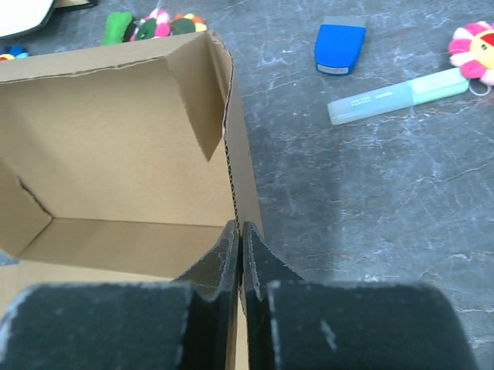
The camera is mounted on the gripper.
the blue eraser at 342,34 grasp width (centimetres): 4.2
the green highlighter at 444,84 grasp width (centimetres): 2.2
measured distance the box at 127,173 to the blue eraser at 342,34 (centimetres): 24.1
